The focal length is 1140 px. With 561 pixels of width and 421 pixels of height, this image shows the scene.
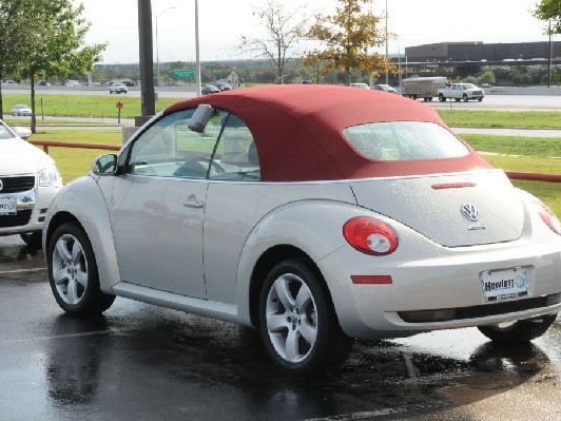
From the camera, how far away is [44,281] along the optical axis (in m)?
10.3

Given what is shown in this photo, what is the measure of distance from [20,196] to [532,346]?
20.4 feet

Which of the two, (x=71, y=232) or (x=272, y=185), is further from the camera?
(x=71, y=232)

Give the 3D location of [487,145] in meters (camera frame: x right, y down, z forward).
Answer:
(6.33, -2.00, 34.89)

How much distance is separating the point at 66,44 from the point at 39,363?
2019 inches

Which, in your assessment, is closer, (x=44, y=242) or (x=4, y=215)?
(x=44, y=242)

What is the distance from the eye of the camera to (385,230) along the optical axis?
6242 mm

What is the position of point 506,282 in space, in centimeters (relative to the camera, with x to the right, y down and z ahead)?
(127, 40, 639)

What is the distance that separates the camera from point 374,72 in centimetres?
4588

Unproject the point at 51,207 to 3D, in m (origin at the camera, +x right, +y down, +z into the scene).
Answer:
(-1.74, -0.02, 8.68)

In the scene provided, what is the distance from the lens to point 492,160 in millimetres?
25918

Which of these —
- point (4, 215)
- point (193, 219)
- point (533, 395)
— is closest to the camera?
point (533, 395)

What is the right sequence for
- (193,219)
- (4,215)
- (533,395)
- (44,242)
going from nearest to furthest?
(533,395) → (193,219) → (44,242) → (4,215)

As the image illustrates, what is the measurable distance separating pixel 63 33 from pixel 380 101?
50910 millimetres

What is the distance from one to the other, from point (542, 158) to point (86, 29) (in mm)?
35828

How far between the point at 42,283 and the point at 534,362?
4.89 meters

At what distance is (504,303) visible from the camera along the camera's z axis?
252 inches

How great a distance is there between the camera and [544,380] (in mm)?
6423

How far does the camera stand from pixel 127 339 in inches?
305

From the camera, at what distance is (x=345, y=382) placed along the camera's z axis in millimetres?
6435

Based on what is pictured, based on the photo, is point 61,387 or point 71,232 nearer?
point 61,387

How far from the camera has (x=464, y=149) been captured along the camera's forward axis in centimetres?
722

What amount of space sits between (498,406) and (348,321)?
0.91m
